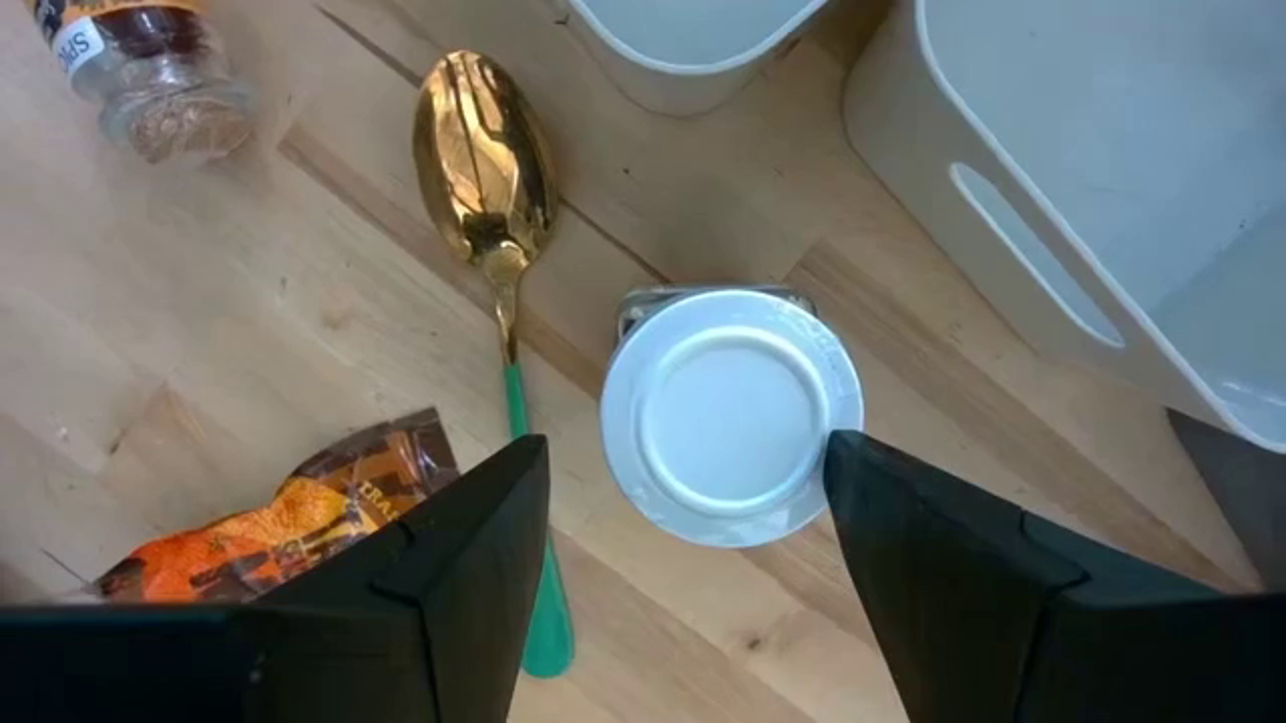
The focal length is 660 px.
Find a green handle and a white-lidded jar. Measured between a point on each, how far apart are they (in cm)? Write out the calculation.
Green handle: at (547, 621), depth ≈ 22.7 cm
White-lidded jar: at (728, 414), depth ≈ 10.9 cm
Offset in the image plane ≈ 9.4 cm
Depth offset = 22.7 − 10.9 = 11.8 cm
Distance = √(offset in the image plane² + depth offset²) = √(9.4² + 11.8²) = 15.1 cm
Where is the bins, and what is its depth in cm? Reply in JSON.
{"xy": [1126, 183], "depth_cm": 20.4}
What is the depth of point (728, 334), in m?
0.11
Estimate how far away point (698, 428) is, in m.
0.11
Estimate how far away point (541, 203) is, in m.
0.19
